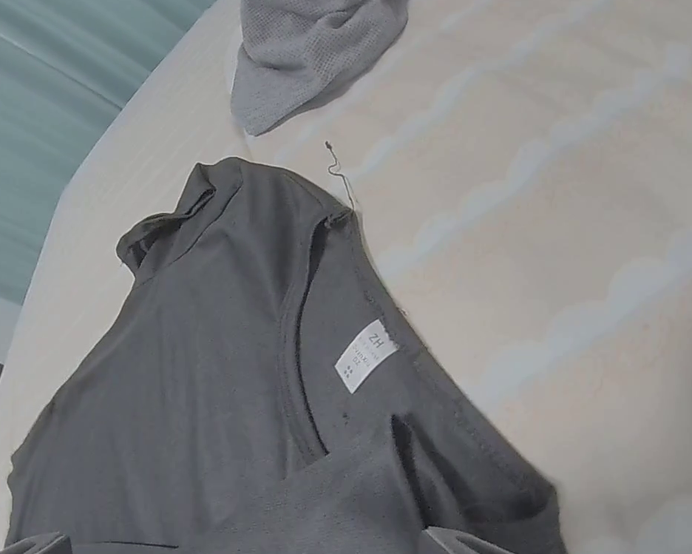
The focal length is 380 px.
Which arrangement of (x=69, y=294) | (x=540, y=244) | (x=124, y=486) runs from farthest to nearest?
(x=69, y=294) > (x=124, y=486) > (x=540, y=244)

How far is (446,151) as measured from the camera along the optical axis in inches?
8.56

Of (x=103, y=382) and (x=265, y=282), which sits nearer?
(x=265, y=282)

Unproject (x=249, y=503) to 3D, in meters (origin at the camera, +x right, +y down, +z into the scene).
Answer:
(-0.045, 0.114, 0.169)

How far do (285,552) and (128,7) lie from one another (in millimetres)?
1649

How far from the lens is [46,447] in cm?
34.4

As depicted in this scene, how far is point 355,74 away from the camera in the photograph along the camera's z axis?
0.970 ft

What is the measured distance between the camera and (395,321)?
181mm

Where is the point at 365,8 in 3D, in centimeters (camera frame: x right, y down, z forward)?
(2.6, -21.0, 28.3)

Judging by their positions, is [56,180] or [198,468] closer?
[198,468]

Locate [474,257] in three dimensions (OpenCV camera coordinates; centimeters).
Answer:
(5.9, -1.0, 18.0)

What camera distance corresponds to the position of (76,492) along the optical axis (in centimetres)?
26.5

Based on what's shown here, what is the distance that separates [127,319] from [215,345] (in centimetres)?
15.7

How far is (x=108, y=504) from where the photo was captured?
9.11 inches

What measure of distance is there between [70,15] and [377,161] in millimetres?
1560

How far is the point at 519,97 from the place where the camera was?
0.21 m

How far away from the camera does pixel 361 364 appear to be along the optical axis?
17.9 centimetres

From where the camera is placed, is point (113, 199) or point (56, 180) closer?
point (113, 199)

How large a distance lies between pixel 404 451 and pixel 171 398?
0.18 m

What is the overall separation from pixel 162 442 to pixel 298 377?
0.12 meters

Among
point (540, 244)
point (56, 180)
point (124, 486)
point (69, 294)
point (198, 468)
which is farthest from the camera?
point (56, 180)

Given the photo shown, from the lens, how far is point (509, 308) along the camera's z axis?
0.526ft
